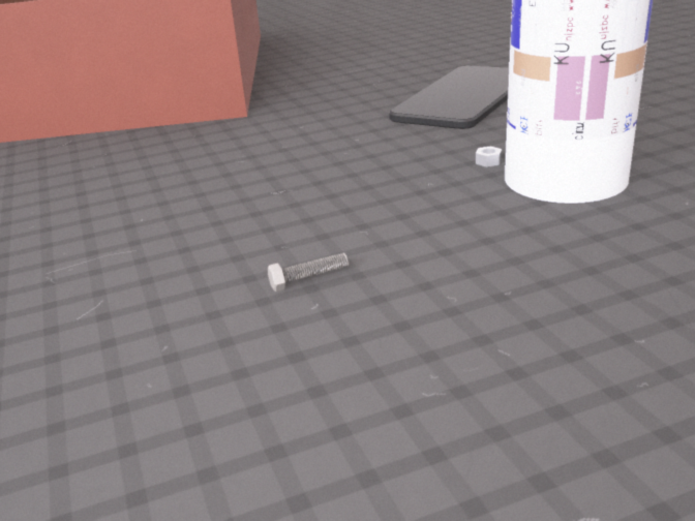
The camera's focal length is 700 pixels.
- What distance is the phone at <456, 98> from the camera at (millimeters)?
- 614 millimeters
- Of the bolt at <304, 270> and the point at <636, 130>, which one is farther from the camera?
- the point at <636, 130>
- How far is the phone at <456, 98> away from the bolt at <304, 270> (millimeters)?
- 308 millimeters
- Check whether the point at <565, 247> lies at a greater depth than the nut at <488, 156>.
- no
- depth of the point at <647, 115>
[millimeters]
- 563 millimeters
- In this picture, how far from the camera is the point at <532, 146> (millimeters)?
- 431 millimeters
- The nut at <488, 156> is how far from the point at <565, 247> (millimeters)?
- 124 millimeters
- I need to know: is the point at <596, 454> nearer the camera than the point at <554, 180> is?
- yes
